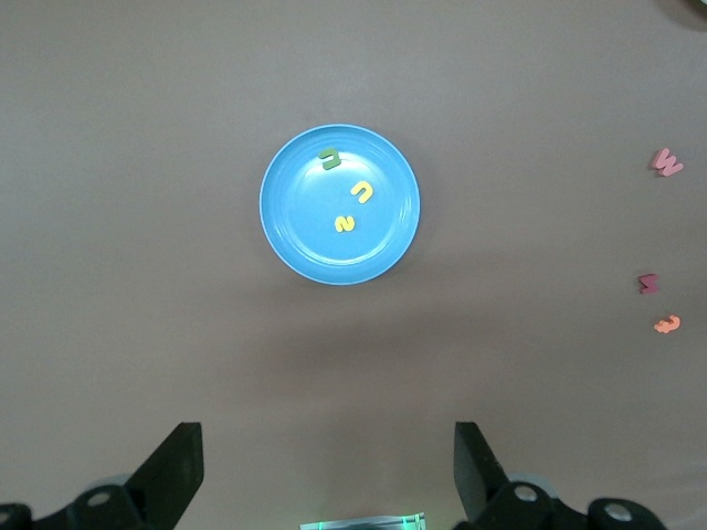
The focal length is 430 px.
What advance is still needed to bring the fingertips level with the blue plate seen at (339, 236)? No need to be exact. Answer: Something like 40 cm.
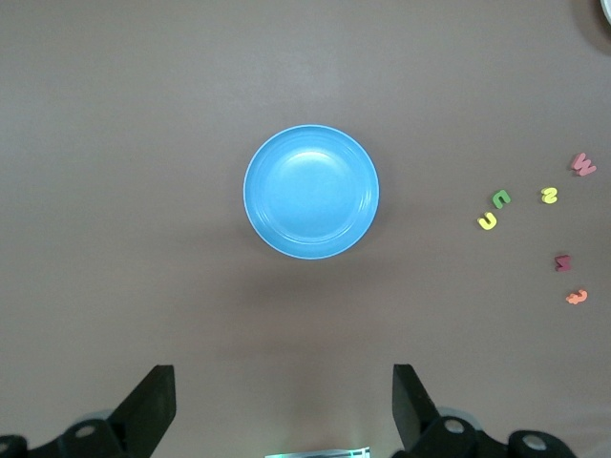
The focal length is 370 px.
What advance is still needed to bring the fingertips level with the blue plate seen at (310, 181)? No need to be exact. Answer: Something like 40 cm.
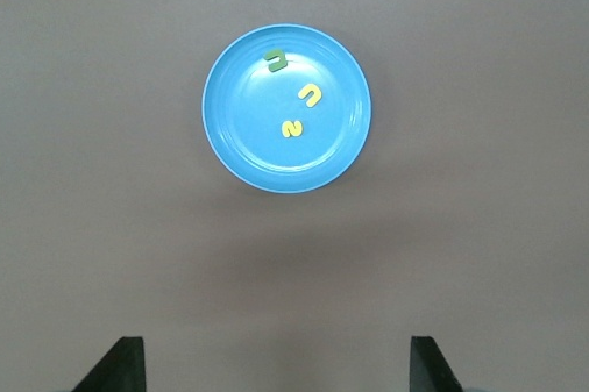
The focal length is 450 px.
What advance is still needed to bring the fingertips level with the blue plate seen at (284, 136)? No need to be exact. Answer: Something like 39 cm.
